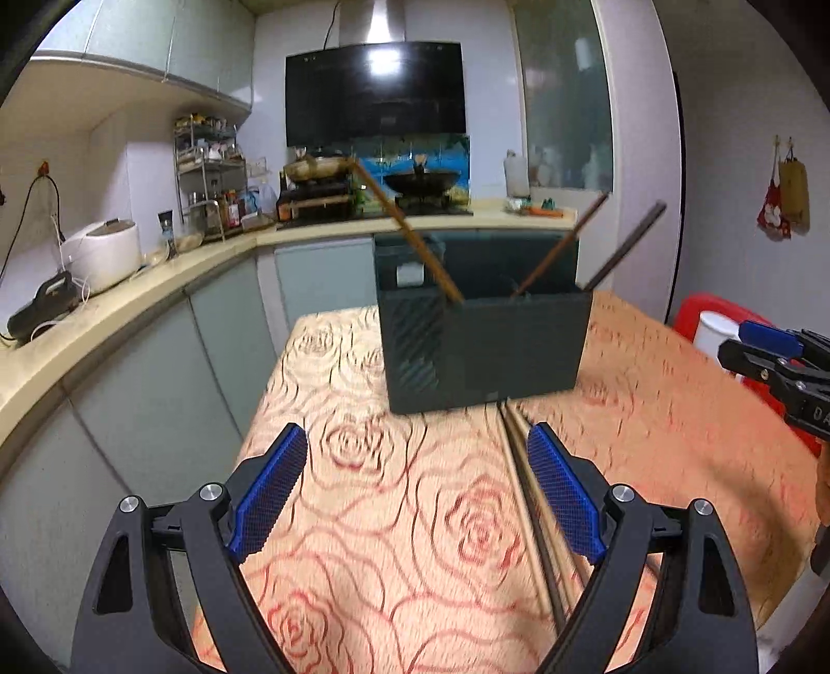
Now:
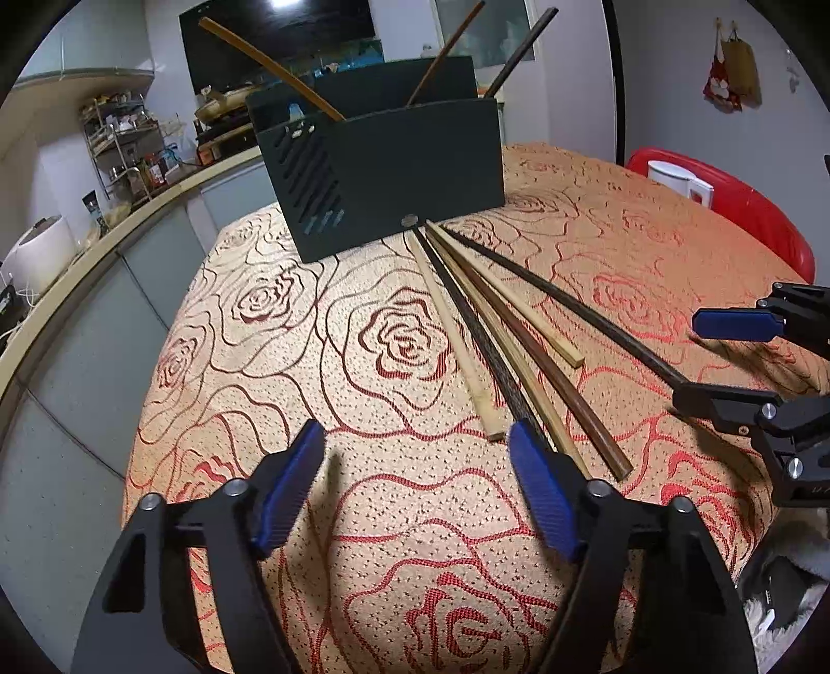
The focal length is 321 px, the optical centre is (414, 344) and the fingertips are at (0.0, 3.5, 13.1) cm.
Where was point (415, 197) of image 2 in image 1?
[503, 379]
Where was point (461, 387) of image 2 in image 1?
[519, 578]
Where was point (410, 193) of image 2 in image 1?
[500, 375]
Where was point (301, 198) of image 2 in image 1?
[405, 354]
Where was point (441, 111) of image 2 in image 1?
[547, 308]
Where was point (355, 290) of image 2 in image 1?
[442, 467]
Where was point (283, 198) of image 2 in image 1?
[389, 349]
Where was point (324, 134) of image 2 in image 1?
[442, 310]
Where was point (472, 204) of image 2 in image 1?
[548, 387]
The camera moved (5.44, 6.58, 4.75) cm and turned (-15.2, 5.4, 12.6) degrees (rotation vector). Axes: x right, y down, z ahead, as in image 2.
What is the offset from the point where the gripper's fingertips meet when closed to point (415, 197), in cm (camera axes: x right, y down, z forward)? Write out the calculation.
In image 1: (503, 379)
Lens distortion: too large to triangulate
Depth ≈ 26.1 cm
Right of the camera ≈ 0.1 cm
Down from the camera ≈ -12.9 cm
Offset = (right, down, depth) − fingertips = (0.1, -12.9, 26.1) − (0.0, 3.5, 13.1) = (0.1, -16.4, 13.0) cm
Between the fingers? no
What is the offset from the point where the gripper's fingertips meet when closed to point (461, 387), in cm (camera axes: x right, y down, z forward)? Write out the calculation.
In image 1: (519, 578)
Lens distortion: too large to triangulate
Depth ≈ 14.7 cm
Right of the camera = (x − centre x) × depth / focal length = (461 − 414) × 14.7 / 321 = 2.2 cm
Down from the camera = (y − centre y) × depth / focal length = (387 − 344) × 14.7 / 321 = 2.0 cm
Offset = (right, down, depth) − fingertips = (2.2, 2.0, 14.7) − (0.0, 3.5, 13.1) = (2.2, -1.5, 1.6) cm
Between the fingers? no
